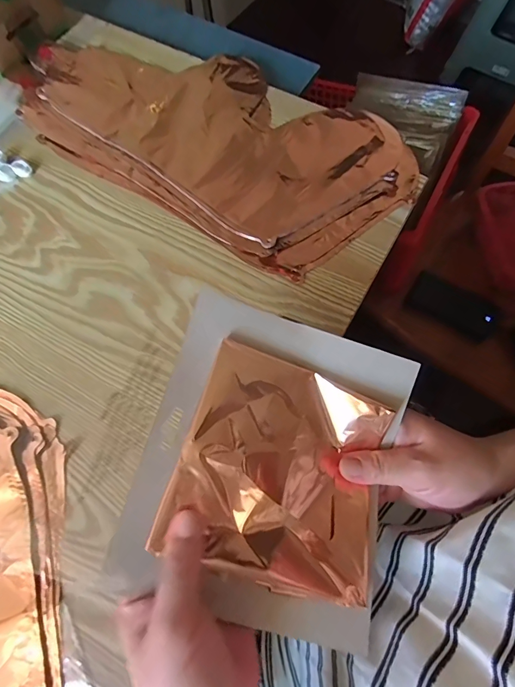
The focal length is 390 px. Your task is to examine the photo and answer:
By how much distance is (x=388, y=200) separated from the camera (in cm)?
41.5

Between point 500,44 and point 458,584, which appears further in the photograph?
point 500,44

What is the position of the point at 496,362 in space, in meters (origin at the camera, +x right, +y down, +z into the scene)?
(0.431, 0.035, 0.707)

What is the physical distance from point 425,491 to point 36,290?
1.274 ft

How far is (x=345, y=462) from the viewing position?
0.270 metres

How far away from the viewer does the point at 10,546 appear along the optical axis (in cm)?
30.7

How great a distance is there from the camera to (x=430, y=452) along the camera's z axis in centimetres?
26.3

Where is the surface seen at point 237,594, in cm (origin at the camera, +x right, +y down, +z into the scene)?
(-1.2, 14.8, 23.0)

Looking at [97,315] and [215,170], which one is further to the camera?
[215,170]

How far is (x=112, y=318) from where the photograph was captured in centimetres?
37.9

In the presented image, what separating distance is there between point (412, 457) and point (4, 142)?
54.6 centimetres

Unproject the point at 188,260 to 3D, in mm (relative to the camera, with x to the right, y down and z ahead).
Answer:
(-70, -84, 397)

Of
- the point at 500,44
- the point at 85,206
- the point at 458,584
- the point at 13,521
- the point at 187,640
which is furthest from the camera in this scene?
the point at 500,44

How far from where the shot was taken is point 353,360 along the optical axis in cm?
27.9

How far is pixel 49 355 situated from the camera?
0.367m

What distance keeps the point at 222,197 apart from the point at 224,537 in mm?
330

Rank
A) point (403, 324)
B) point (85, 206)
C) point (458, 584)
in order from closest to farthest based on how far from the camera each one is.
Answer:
1. point (458, 584)
2. point (85, 206)
3. point (403, 324)

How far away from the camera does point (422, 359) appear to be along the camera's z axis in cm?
72.6

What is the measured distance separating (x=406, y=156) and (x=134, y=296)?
330 mm

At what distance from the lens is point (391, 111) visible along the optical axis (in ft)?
2.514

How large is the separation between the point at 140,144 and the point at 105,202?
0.082m

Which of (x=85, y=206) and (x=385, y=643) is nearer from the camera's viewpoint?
(x=385, y=643)
